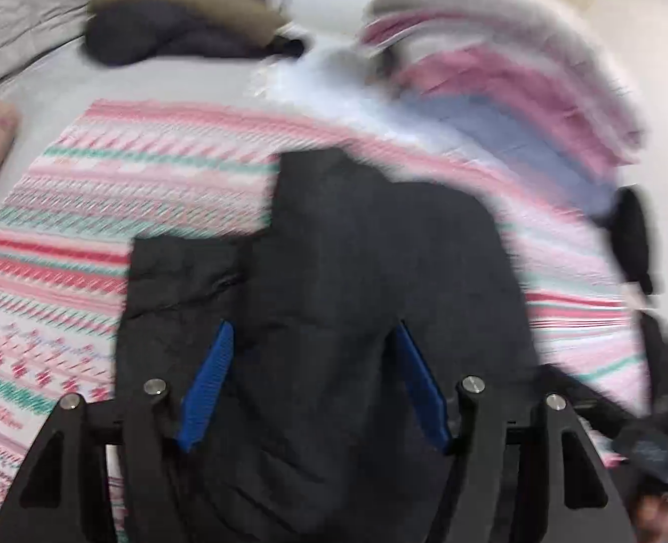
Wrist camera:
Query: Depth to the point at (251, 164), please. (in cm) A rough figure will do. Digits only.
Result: 36
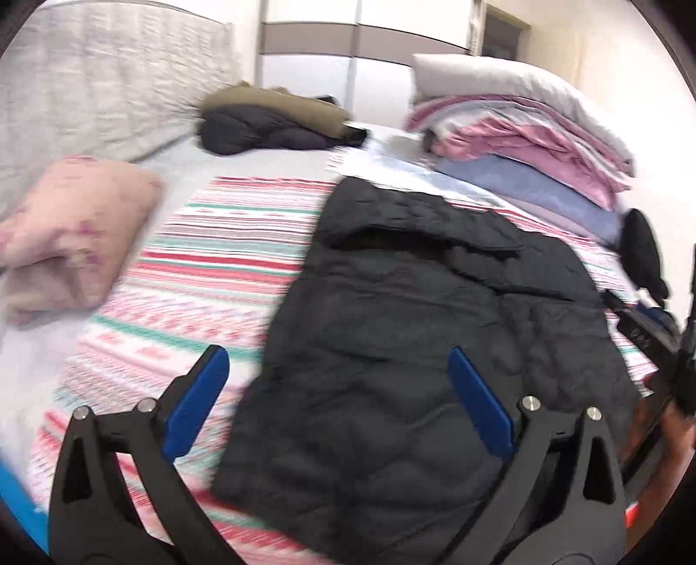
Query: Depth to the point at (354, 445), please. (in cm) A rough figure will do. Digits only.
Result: 18
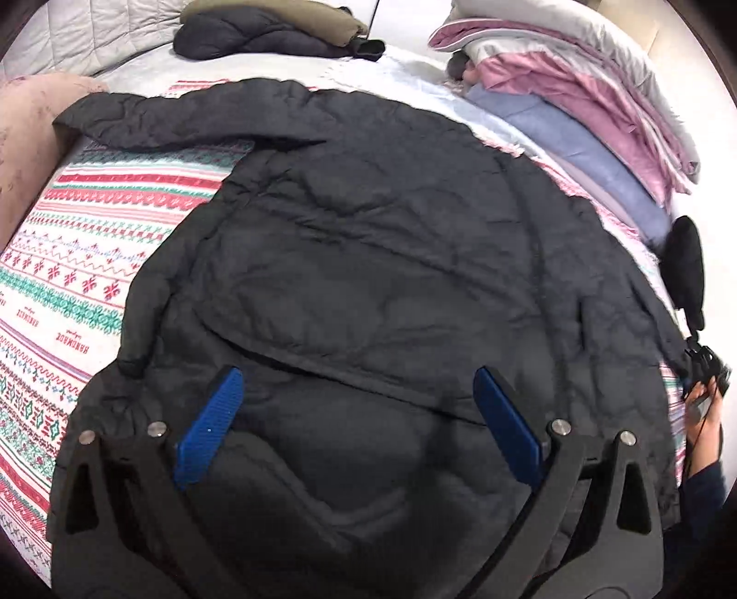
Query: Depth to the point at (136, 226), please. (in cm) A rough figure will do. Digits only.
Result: 18
